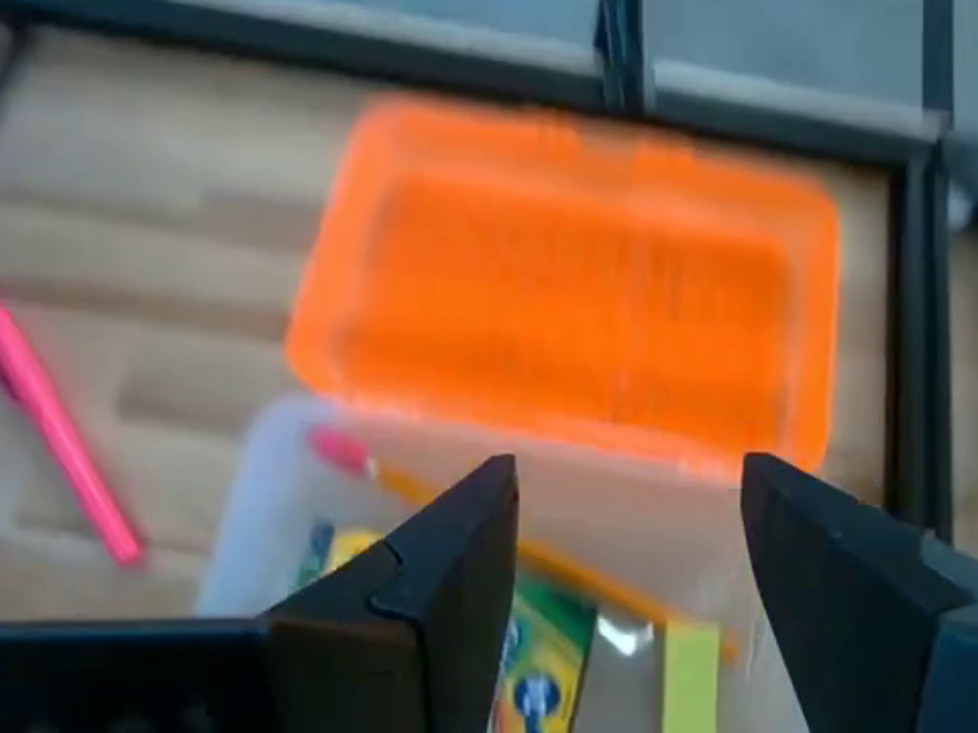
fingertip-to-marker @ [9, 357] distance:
11.8 in.
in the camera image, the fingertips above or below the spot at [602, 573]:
Above.
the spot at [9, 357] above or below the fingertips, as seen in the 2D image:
Above.
